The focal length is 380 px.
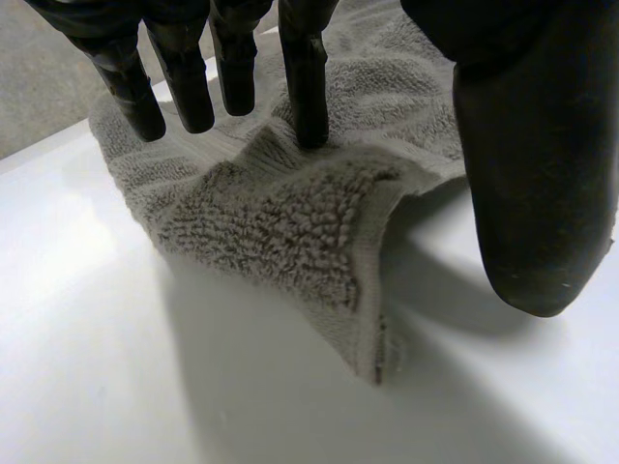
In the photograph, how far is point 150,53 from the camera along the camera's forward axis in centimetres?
62.4

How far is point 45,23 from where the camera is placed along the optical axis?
55.3 centimetres

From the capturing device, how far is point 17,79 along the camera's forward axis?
56.5 cm

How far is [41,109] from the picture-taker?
0.593m

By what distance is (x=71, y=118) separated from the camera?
2.015 ft

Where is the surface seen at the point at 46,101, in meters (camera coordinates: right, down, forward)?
(-0.414, -0.211, 0.591)

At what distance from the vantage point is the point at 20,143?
59.9cm

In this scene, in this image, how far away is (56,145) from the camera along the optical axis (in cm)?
56.4

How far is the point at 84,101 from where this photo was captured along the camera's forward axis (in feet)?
2.013

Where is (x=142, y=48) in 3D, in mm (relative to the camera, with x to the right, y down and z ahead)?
(-274, -305, 615)

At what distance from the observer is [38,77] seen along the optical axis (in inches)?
22.62
